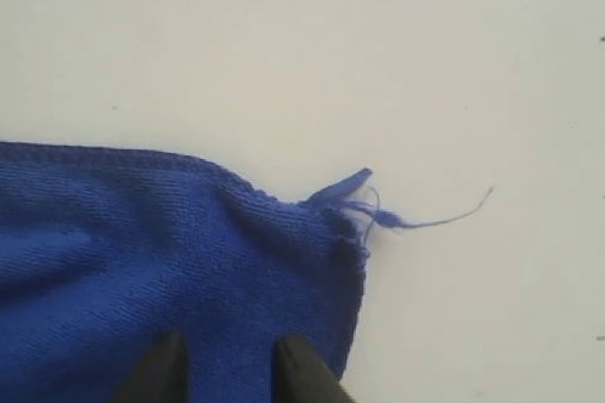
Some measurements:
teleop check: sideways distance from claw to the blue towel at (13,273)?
It's 6.5 centimetres left.
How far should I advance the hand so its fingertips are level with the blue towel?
Roughly 7.0 centimetres.
